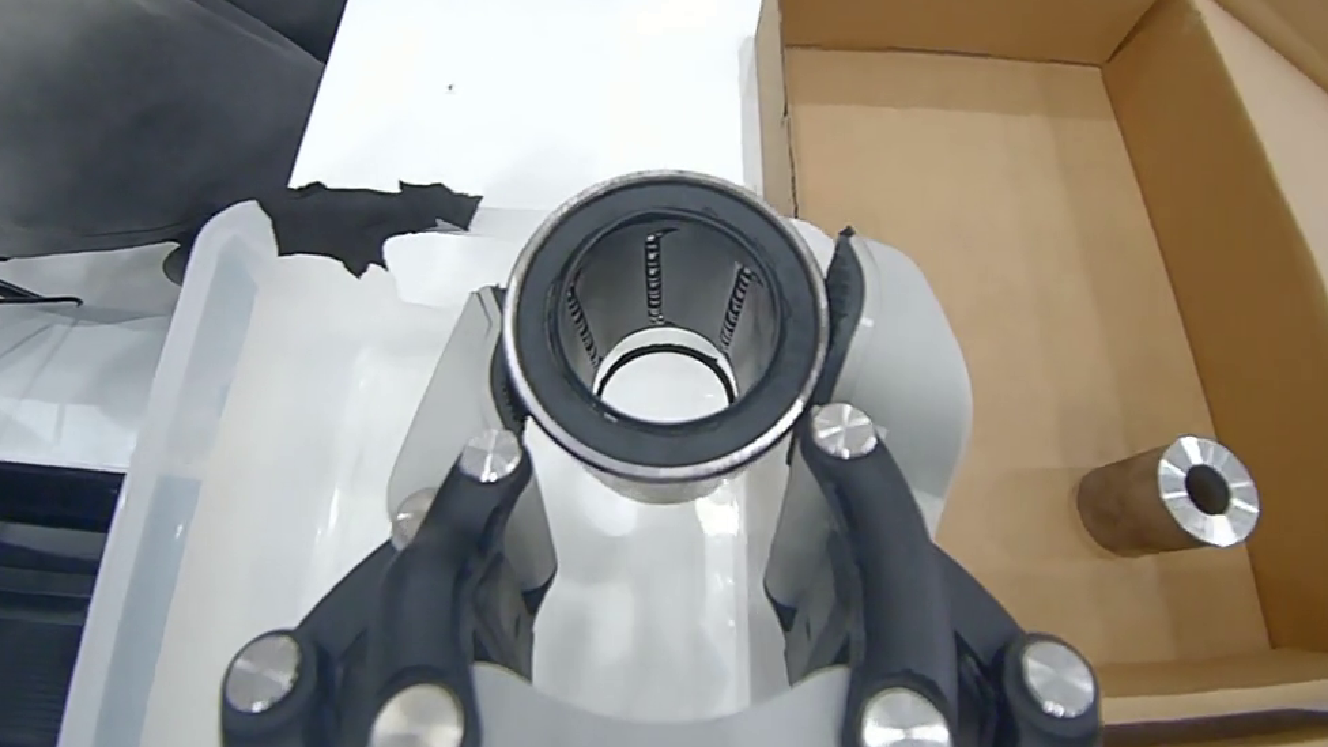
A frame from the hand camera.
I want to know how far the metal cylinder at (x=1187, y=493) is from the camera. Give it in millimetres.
233
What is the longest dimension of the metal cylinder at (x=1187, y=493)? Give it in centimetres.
6.2
